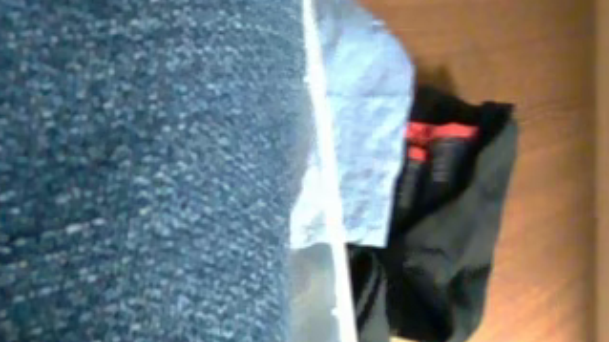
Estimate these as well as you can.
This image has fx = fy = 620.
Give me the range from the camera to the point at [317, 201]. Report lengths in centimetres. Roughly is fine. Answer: It's roughly 28 centimetres from the lens.
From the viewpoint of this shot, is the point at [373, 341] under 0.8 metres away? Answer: yes
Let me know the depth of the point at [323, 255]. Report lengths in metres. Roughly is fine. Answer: I'd estimate 0.28 metres.
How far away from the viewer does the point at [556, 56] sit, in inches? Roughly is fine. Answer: 28 inches.
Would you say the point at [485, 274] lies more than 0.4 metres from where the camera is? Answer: yes
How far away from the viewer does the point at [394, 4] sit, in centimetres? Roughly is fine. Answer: 51 centimetres or so.
